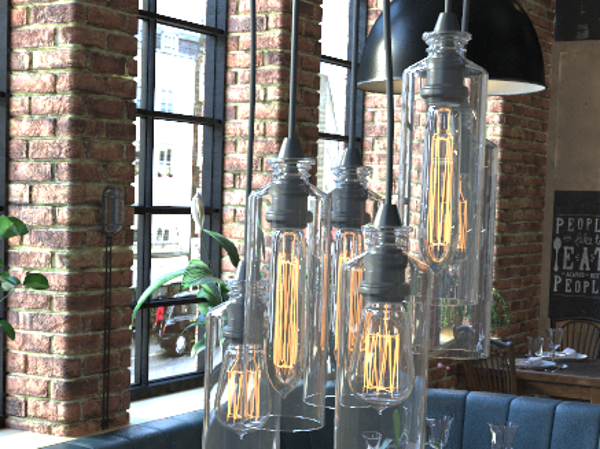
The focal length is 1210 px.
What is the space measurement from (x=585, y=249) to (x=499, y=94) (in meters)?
3.88

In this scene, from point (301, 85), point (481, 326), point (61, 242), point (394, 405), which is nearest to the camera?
point (394, 405)

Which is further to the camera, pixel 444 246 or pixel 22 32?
pixel 22 32

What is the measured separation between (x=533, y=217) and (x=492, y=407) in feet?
9.30

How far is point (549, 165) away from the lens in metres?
7.40

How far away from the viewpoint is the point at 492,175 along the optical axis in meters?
1.23

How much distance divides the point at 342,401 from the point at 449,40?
1.14 feet

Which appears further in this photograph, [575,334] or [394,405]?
[575,334]

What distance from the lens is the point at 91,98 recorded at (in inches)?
141

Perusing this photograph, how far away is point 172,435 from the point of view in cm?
373

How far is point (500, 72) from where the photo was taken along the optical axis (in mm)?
3194

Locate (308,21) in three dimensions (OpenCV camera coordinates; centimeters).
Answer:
(3, -78, 474)

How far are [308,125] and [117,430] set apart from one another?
1633 mm

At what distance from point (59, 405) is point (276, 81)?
1.62m

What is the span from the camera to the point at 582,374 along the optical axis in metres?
6.04

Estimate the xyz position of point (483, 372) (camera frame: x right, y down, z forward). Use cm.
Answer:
(89, 72, 592)

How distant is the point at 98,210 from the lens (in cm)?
363

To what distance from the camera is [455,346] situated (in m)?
1.22

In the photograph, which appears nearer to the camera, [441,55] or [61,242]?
[441,55]

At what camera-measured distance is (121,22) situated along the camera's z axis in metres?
3.71

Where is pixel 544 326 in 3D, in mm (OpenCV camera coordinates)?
(1473, 619, 7408)

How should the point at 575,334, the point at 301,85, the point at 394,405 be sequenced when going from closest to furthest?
the point at 394,405 < the point at 301,85 < the point at 575,334

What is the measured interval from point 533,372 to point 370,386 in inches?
206
